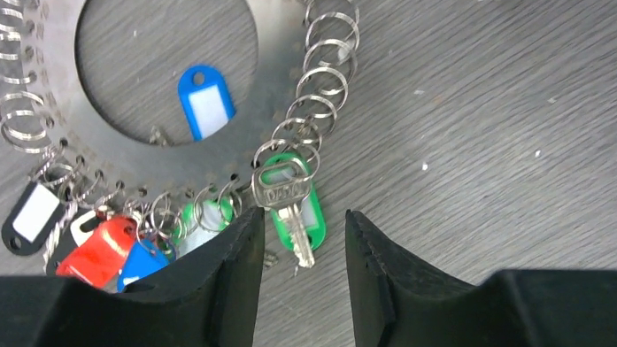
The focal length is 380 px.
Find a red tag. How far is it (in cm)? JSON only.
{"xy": [95, 262], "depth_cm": 18.2}
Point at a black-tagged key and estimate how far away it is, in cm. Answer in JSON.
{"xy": [37, 212], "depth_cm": 18.9}
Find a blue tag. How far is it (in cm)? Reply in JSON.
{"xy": [201, 88], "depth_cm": 17.2}
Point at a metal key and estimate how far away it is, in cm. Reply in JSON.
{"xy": [280, 196], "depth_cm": 17.6}
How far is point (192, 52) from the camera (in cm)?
17.4
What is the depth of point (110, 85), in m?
0.179
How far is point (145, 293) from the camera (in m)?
0.067
